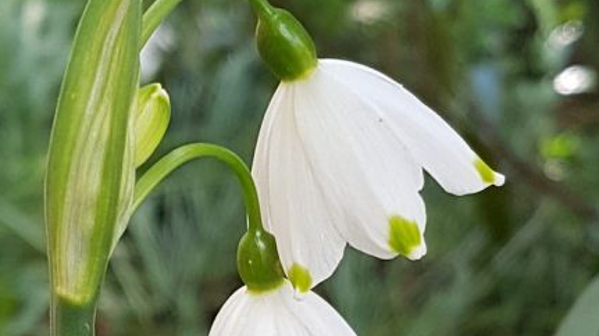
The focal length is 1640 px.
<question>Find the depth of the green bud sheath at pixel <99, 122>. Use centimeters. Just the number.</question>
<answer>14.0</answer>
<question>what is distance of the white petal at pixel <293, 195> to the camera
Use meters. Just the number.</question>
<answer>0.147</answer>
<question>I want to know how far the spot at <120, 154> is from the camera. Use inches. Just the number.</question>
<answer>5.6</answer>
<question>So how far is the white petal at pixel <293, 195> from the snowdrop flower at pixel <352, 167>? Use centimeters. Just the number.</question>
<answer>0.6</answer>
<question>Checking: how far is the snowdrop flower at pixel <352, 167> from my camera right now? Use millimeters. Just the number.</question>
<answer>144</answer>
